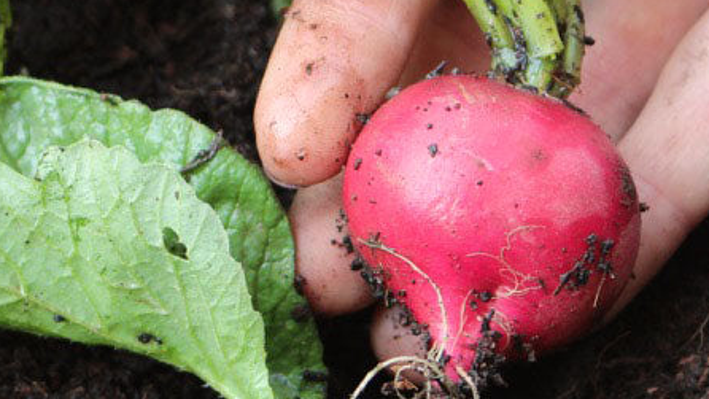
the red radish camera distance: 9.7 in.
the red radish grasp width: 1.5 in.
